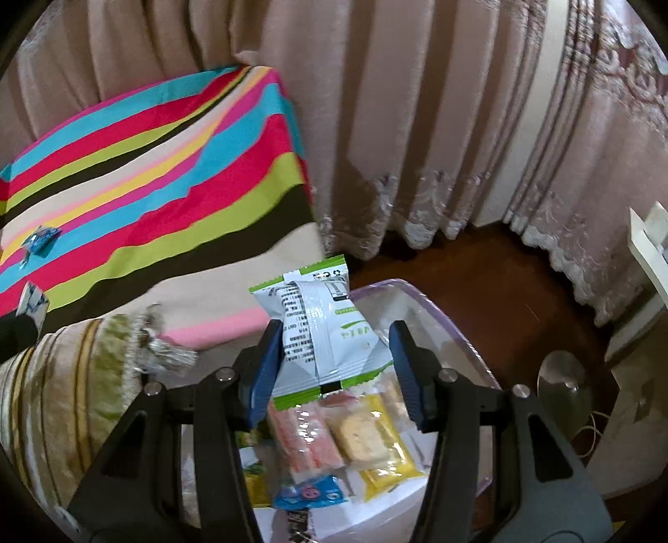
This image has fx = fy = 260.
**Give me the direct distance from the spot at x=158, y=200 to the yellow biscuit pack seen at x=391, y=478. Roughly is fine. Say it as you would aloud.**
Forty-seven centimetres.

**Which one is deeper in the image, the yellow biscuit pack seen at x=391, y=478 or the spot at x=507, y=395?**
The yellow biscuit pack seen at x=391, y=478.

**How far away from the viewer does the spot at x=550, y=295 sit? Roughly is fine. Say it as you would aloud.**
One hundred six centimetres.

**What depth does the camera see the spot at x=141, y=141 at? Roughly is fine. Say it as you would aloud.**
Forty-one centimetres.

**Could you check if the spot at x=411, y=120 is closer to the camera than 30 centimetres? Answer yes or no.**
No.

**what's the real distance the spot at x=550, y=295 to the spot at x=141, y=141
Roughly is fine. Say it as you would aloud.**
One hundred eighty centimetres.

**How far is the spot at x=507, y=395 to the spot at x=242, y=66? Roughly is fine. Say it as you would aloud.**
Sixty-nine centimetres.

